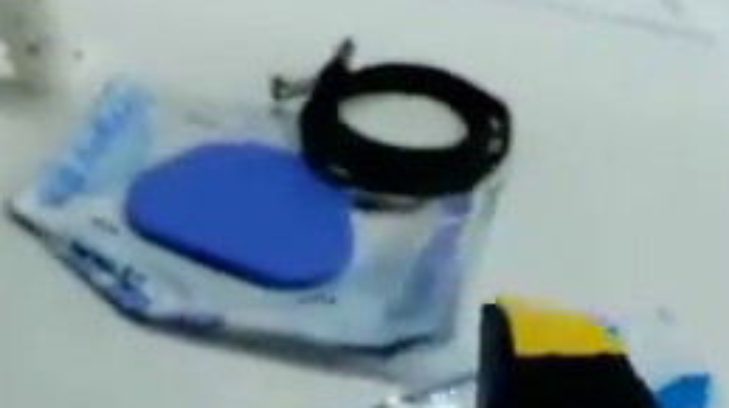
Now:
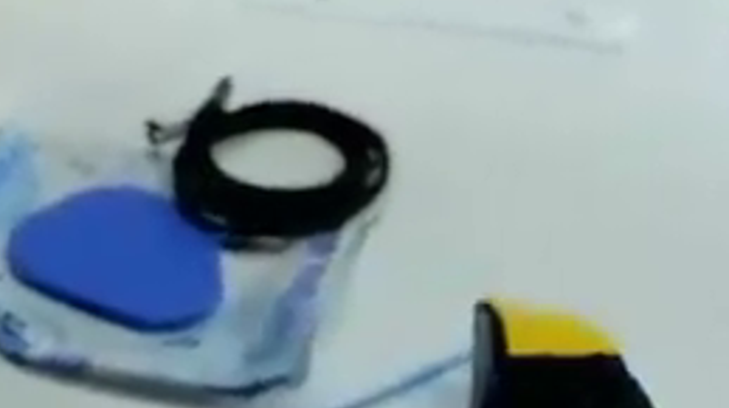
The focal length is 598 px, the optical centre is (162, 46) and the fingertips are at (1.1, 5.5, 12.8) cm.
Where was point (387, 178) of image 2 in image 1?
[509, 147]
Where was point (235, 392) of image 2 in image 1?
[374, 351]
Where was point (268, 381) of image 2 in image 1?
[411, 339]
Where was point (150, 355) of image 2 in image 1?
[285, 313]
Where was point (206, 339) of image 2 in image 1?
[342, 297]
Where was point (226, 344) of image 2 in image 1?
[364, 302]
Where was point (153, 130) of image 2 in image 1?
[278, 86]
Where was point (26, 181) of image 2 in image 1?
[140, 135]
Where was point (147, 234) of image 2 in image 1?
[275, 190]
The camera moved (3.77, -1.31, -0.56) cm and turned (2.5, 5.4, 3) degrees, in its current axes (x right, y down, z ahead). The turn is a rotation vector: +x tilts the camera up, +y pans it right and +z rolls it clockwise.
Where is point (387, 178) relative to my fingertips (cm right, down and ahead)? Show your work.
In image 1: (509, 147)
Lens distortion: too large to triangulate
Depth by eye ≈ 26.9 cm
Right of the camera ≈ 10.8 cm
Down from the camera ≈ 6.4 cm
Offset = (right, down, depth) - fingertips = (10.8, 6.4, 26.9) - (1.1, 5.5, 12.8) = (9.7, 0.9, 14.1) cm
Between the fingers? no
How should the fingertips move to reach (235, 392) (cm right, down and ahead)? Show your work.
In image 1: (374, 351)
Lens distortion: too large to triangulate
Depth by eye ≈ 18.9 cm
Right of the camera ≈ 2.6 cm
Down from the camera ≈ 12.5 cm
Offset = (right, down, depth) - fingertips = (2.6, 12.5, 18.9) - (1.1, 5.5, 12.8) = (1.5, 7.0, 6.1) cm
Between the fingers? no
